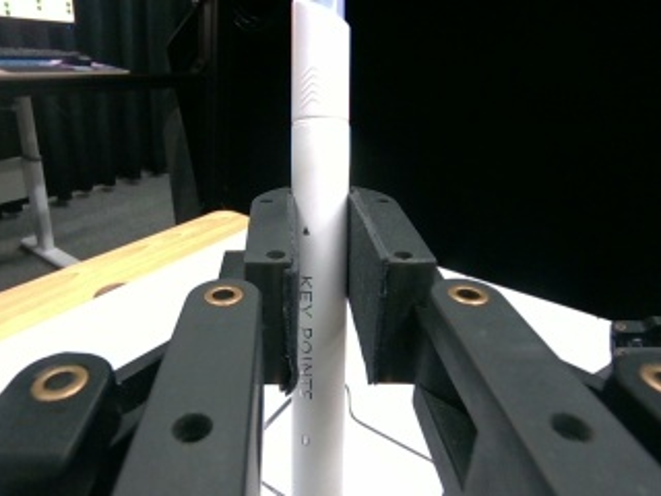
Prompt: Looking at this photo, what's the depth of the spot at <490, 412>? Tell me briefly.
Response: Looks like 59 millimeters.

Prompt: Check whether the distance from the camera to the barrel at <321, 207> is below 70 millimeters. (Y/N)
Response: N

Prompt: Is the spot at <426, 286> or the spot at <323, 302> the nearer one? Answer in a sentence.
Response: The spot at <426, 286> is nearer.

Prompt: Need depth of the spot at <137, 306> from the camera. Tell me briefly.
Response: Approximately 377 millimeters.

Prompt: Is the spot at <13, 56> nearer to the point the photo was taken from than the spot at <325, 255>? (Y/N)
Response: N

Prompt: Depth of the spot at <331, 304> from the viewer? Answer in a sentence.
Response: It's about 119 millimeters away.

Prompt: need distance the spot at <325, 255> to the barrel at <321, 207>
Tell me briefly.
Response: Best guess: 12 millimeters.

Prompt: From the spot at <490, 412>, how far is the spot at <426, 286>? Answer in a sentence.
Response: They're about 30 millimeters apart.

